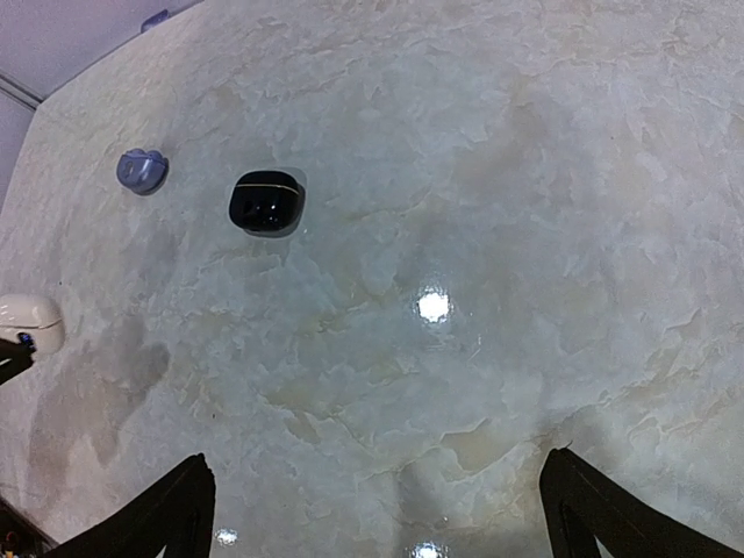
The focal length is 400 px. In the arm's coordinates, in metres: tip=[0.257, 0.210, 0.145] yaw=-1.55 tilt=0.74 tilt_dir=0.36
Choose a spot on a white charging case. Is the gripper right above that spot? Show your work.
White charging case: at (29, 314)
Spot straight below the gripper: (447, 423)
Gap right in the image ≈ -0.233 m
Gap up in the image ≈ 0.057 m
Image right, in the arm's axes = (cos(yaw), sin(yaw)) = (cos(-1.55), sin(-1.55)) = (0.021, -1.000)
Image up, in the arm's axes = (-sin(yaw), cos(yaw)) = (1.000, 0.021)
Move = gap right × image right + gap up × image up = -0.233 × (0.021, -1.000) + 0.057 × (1.000, 0.021) = (0.052, 0.234) m
New position = tip + move = (0.257, 0.210) + (0.052, 0.234) = (0.309, 0.444) m
Distance to move = √(0.052² + 0.234²) = 0.240 m
Lined up (within 0.02 m)? 0.240 ≥ 0.02, so no
